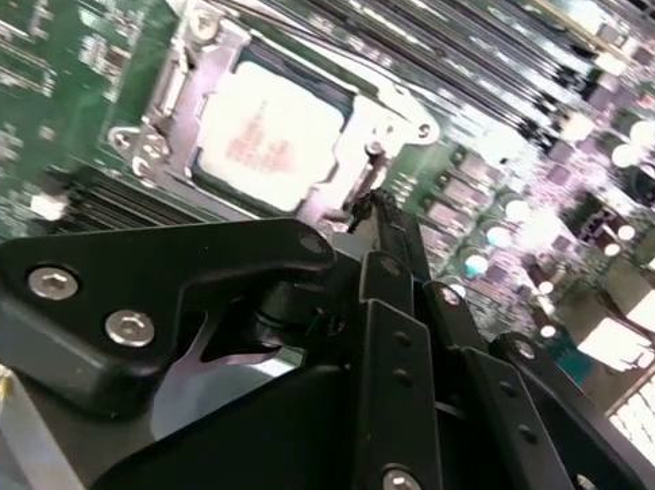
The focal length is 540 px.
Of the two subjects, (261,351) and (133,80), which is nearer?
(261,351)

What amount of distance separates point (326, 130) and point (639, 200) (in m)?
0.12

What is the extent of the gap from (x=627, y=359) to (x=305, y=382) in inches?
6.64

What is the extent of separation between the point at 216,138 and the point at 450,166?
3.38 inches

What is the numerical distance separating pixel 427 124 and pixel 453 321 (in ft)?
0.32

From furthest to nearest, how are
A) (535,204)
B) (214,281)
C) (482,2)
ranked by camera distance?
(535,204)
(482,2)
(214,281)

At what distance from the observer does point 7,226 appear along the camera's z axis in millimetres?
219

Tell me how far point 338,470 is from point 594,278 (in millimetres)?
188

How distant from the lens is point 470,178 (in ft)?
0.65

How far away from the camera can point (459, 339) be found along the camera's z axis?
0.11 metres

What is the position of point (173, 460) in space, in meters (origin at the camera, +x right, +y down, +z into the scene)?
(-0.018, 0.026, 0.063)

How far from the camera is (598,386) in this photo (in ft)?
0.71

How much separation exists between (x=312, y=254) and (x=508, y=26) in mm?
116

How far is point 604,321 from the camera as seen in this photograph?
19.5 centimetres

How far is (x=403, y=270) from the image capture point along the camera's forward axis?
126mm

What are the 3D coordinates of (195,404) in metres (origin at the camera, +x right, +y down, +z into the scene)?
(-0.052, 0.063, 0.211)

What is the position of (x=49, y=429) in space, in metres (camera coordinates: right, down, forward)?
(-0.035, 0.023, 0.068)

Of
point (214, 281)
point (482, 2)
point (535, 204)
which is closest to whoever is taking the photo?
point (214, 281)

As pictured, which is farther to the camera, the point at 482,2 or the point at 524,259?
the point at 524,259

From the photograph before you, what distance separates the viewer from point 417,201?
20.7 cm

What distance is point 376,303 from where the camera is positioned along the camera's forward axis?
10.1 cm

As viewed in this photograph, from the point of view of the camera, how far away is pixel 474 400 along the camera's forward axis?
91 millimetres
